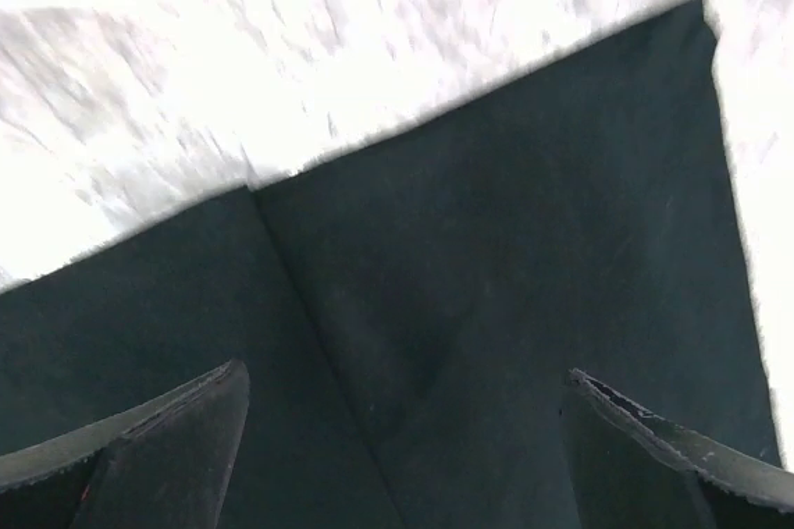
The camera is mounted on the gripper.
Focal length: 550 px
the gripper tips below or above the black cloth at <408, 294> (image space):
below
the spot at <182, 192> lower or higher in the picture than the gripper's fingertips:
higher
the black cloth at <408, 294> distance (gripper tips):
10.0 centimetres
